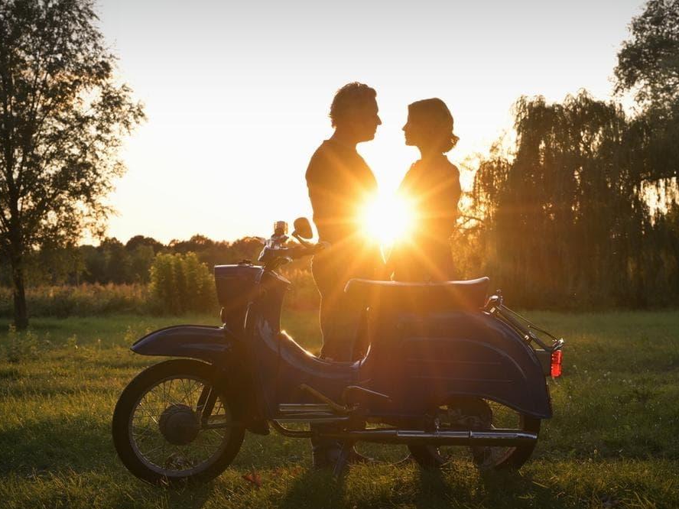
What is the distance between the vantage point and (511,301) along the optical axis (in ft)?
72.6

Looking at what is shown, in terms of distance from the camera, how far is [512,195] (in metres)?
21.5

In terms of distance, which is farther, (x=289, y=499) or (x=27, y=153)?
(x=27, y=153)

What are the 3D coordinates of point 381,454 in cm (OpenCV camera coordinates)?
(34, 157, 564)

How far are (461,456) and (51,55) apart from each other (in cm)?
1959

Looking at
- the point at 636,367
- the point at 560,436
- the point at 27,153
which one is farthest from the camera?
the point at 27,153

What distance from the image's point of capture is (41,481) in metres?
4.66

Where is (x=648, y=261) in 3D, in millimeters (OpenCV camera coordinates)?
(9290, 220, 21253)

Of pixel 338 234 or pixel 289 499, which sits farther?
pixel 338 234

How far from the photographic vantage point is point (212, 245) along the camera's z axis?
47407 mm

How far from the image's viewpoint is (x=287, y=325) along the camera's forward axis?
18657mm

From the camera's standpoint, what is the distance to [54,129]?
20790mm

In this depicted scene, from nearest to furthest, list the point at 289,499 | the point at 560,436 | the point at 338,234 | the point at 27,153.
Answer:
the point at 289,499 < the point at 338,234 < the point at 560,436 < the point at 27,153

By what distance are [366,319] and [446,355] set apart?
2.08ft

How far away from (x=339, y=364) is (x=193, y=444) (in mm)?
1035

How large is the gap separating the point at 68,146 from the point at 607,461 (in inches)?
744

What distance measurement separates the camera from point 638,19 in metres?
32.5

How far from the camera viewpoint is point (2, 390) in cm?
864

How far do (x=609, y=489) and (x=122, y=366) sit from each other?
871 cm

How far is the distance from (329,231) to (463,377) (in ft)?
4.43

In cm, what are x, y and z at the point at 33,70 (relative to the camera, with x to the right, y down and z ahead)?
(-880, -529, 2088)

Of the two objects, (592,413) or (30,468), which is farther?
(592,413)

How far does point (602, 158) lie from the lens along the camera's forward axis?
69.7 ft
